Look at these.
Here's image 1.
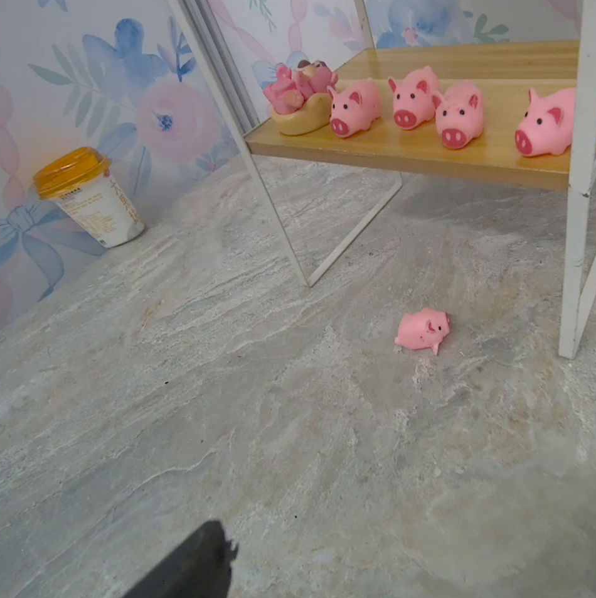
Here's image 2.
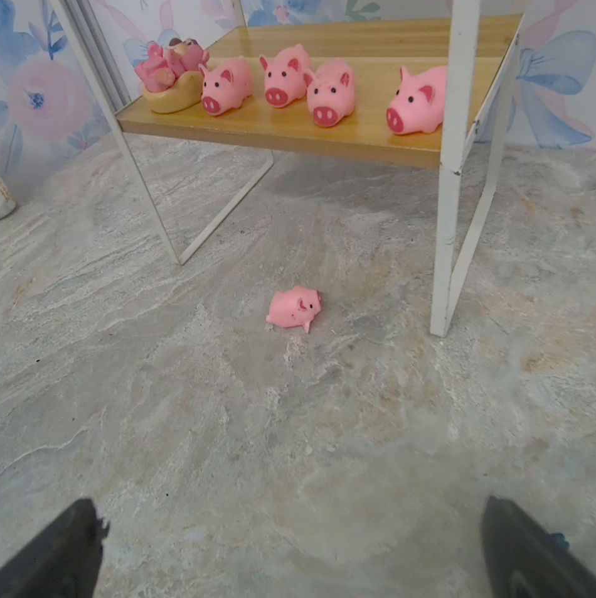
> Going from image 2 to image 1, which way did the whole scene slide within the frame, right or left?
Right
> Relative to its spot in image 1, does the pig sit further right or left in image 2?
Left
